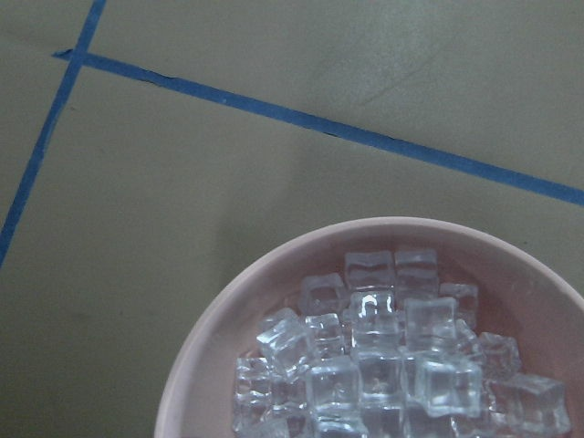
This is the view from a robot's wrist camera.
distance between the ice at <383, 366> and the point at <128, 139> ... 8.7 in
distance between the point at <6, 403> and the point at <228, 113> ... 9.6 in
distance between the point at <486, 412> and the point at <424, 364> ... 1.8 in
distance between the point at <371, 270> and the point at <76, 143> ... 8.7 in
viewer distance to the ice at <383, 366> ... 8.3 in
